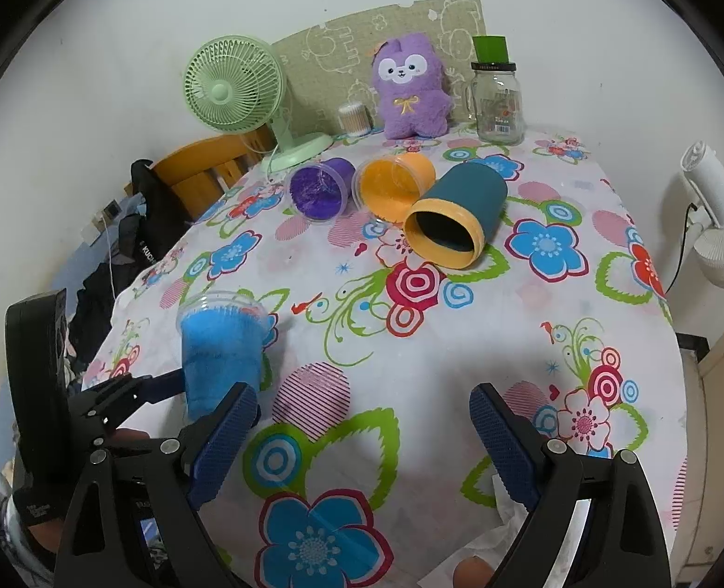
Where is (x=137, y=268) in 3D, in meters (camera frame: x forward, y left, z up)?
(0.804, 0.815, 0.105)

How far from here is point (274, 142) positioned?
68.1 cm

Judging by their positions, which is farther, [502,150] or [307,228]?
[502,150]

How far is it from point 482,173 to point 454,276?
10.4 cm

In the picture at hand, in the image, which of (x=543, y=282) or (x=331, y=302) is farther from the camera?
(x=331, y=302)

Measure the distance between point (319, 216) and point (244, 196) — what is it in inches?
10.34

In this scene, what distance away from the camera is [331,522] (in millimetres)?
126

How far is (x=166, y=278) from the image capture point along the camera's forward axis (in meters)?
0.385

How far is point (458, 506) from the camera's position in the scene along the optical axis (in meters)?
0.117

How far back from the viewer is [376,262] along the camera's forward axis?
0.261 m

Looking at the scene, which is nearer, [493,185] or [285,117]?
[493,185]

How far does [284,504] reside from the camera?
139 millimetres

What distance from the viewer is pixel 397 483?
135 mm

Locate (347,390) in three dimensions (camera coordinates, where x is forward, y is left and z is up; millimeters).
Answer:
(185, 10, -65)

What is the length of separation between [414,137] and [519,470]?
0.538 metres

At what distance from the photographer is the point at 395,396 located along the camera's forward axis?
0.173 metres

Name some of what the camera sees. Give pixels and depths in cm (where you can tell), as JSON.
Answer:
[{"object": "purple cup", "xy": [318, 190], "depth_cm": 34.8}, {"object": "white fan", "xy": [709, 213]}, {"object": "plush toy", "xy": [412, 87], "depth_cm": 39.7}, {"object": "green fan", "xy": [239, 96], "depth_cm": 38.8}, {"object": "orange cup", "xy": [393, 185], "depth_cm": 30.4}, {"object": "glass jar", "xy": [498, 106]}]

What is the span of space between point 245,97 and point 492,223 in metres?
0.463
